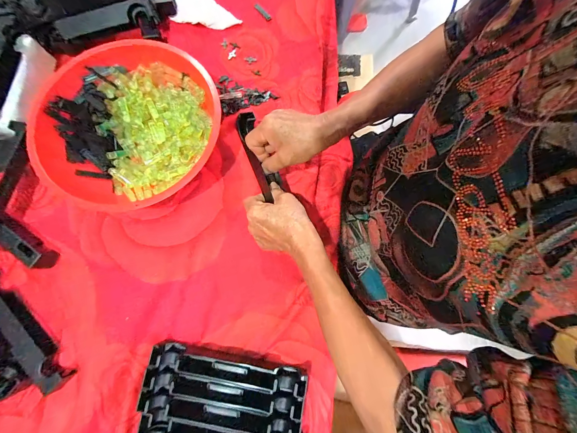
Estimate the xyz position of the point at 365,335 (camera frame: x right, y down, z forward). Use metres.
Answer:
(0.074, 0.115, 0.240)

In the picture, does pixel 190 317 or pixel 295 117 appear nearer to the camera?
pixel 295 117

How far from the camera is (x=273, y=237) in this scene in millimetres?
307

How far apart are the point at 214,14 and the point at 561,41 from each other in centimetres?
50.0

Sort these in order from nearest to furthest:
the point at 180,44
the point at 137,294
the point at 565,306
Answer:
the point at 565,306 → the point at 137,294 → the point at 180,44

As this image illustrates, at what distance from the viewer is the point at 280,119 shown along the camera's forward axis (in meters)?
0.304

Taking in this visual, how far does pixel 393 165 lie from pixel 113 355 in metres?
0.442

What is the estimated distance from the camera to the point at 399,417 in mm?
194

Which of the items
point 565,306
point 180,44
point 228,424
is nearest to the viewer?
point 565,306

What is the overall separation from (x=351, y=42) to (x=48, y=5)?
1.008 m

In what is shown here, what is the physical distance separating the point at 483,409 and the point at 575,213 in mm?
129

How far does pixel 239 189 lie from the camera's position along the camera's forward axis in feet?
1.272

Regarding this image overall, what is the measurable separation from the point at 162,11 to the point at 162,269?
1.457 feet

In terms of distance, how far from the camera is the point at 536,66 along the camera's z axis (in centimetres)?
15.8

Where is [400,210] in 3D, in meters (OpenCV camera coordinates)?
(0.127, -0.007, 0.284)

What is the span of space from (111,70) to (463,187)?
1.579ft

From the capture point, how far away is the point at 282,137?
0.988 feet

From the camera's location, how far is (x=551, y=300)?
14.2 cm

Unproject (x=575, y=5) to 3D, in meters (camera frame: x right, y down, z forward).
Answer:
(0.176, -0.130, 0.154)

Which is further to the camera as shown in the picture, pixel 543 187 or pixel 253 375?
pixel 253 375

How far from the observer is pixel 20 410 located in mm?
333

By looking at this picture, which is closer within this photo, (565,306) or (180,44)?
(565,306)

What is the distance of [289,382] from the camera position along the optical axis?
312 mm
